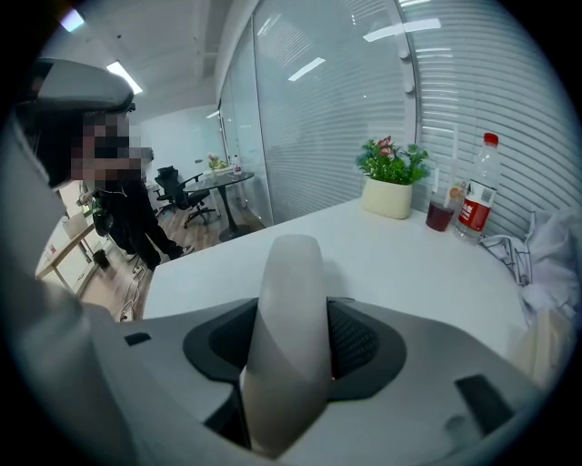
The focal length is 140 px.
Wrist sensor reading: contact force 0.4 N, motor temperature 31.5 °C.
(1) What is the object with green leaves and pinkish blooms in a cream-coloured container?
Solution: It is a potted flowering plant.
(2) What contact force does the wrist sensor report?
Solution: 0.4 N
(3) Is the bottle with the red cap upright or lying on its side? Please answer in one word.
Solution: Upright
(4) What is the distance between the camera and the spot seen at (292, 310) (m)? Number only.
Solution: 0.09
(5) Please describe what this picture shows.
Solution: The picture shows a robotic gripper in front of a white table holding a potted plant, a bottle, a cup of dark liquid and some crumpled fabric, with a person standing in an office-like room behind it.
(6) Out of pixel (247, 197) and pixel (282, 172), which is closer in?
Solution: pixel (282, 172)
